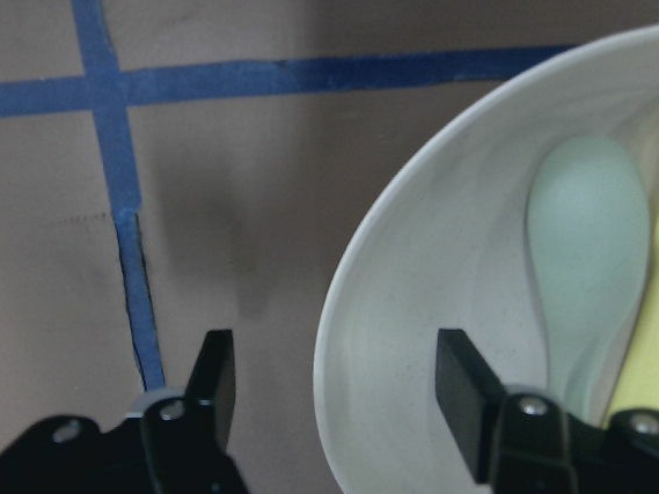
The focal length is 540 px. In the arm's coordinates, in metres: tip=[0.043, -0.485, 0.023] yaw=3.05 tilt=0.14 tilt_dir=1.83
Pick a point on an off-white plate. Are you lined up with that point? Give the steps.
Off-white plate: pixel (436, 257)
Where the gripper would land: (335, 352)
Gap right in the picture ≈ 0.033 m
Gap up in the picture ≈ 0.022 m
Picture right, in the arm's axes = (cos(yaw), sin(yaw)) = (cos(3.05), sin(3.05)) = (-0.996, 0.091)
Picture up, in the arm's axes = (-sin(yaw), cos(yaw)) = (-0.091, -0.996)
Move = gap right × picture right + gap up × picture up = 0.033 × (-0.996, 0.091) + 0.022 × (-0.091, -0.996) = (-0.035, -0.019) m
Target = tip + move = (0.043, -0.485) + (-0.035, -0.019) = (0.008, -0.504) m
Distance to move = √((-0.035)² + (-0.019)²) = 0.040 m
Lined up (within 0.02 m)? 0.040 ≥ 0.02, so no
